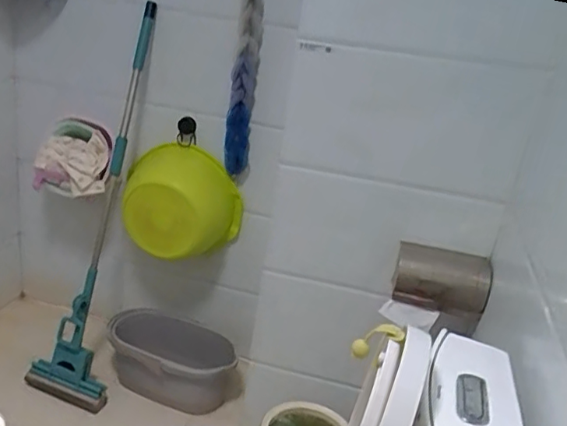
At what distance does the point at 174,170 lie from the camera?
5.813 feet

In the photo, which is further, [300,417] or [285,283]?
[285,283]

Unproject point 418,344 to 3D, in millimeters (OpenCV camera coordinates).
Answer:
(188, 184, 790)

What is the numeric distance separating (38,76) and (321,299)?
1.162 metres

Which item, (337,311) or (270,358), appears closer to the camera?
(337,311)

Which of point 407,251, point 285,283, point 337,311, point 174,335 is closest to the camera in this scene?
point 407,251

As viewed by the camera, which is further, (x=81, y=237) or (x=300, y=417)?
(x=81, y=237)

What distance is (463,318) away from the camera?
1322 mm

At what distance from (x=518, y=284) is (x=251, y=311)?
82.7cm

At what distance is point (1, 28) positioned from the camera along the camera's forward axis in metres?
1.783

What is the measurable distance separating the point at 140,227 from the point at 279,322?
1.751 feet

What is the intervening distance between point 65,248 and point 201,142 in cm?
70.8

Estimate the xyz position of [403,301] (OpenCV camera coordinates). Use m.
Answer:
(0.285, 0.210, 1.348)

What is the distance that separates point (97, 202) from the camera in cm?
173.1

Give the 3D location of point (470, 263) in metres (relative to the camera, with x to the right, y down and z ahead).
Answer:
(0.445, 0.121, 1.358)

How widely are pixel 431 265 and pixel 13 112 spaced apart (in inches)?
57.36

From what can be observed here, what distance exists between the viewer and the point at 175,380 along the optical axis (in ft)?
5.438

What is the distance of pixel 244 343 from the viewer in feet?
5.850

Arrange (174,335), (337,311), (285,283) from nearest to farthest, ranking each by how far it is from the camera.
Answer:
(337,311) < (285,283) < (174,335)

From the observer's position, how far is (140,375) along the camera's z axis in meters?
1.724

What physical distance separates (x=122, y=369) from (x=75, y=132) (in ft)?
2.561

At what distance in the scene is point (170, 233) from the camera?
1.696 metres

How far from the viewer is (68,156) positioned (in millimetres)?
1780
